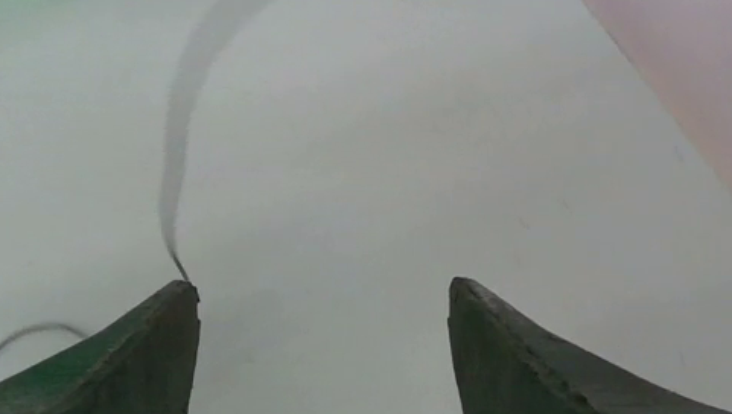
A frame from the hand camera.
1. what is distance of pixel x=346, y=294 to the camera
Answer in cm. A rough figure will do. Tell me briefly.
Pixel x=346, y=294 appears at a camera distance of 43 centimetres.
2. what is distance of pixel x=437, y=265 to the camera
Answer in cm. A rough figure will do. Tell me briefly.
Pixel x=437, y=265 appears at a camera distance of 47 centimetres.
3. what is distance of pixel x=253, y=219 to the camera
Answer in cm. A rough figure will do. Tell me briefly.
Pixel x=253, y=219 appears at a camera distance of 43 centimetres.
